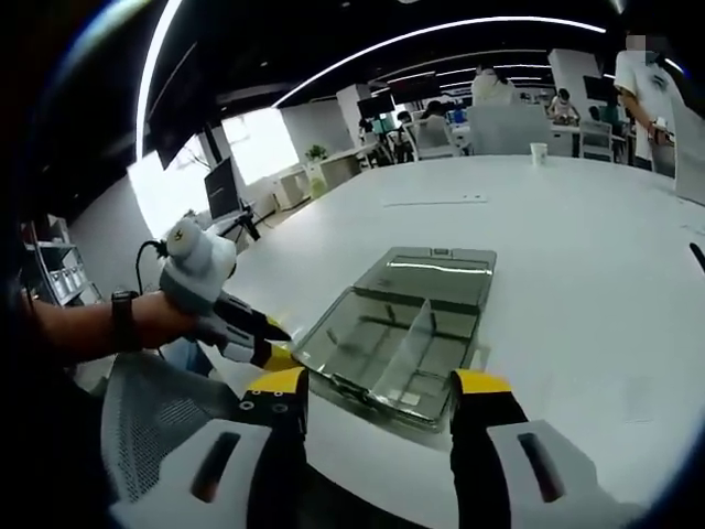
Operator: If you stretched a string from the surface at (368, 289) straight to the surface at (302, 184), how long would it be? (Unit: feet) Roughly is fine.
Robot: 16 ft
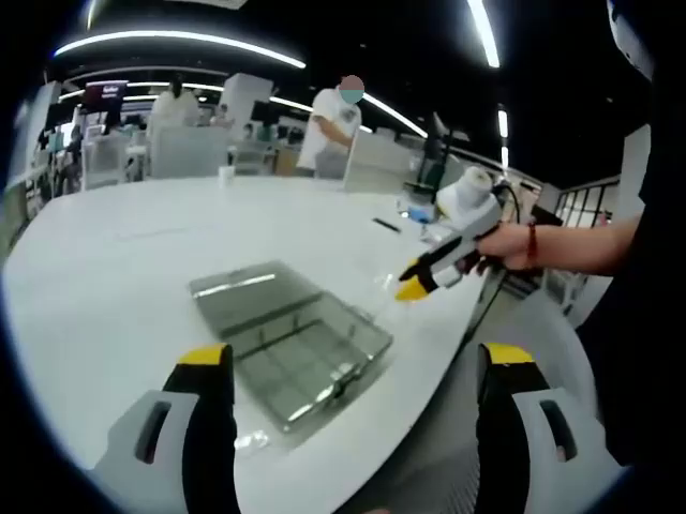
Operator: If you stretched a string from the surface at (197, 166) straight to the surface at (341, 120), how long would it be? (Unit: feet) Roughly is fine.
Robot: 3 ft
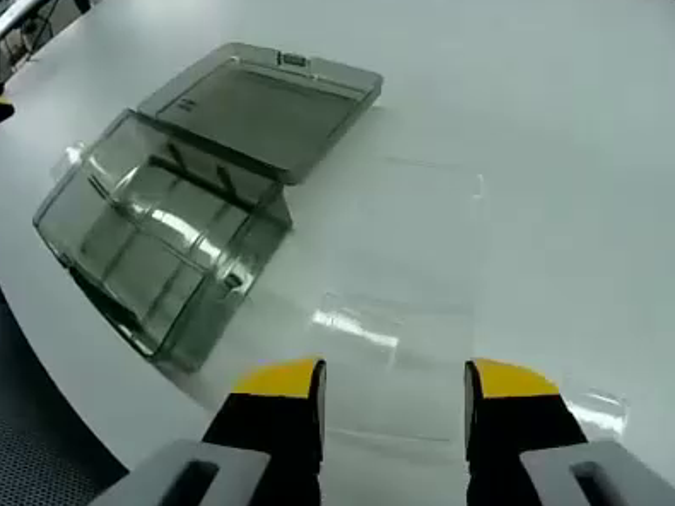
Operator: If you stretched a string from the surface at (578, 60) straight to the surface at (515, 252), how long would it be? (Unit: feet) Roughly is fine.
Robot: 1 ft
